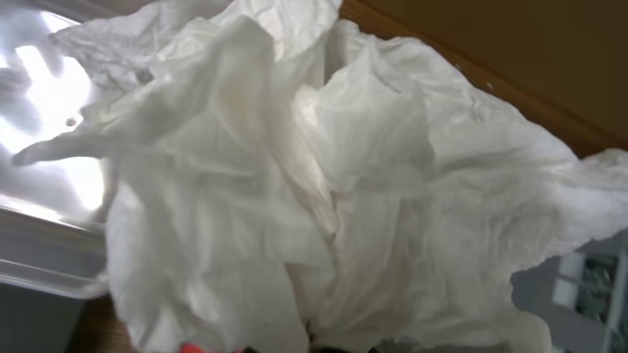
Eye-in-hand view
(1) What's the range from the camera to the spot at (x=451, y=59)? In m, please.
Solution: 0.357m
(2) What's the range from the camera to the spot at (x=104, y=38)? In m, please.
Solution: 0.228m
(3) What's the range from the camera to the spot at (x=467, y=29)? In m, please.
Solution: 0.355m
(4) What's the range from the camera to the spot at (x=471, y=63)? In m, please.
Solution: 0.366m
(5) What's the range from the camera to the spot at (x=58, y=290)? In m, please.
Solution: 0.160m
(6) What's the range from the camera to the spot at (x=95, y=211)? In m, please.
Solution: 0.248m
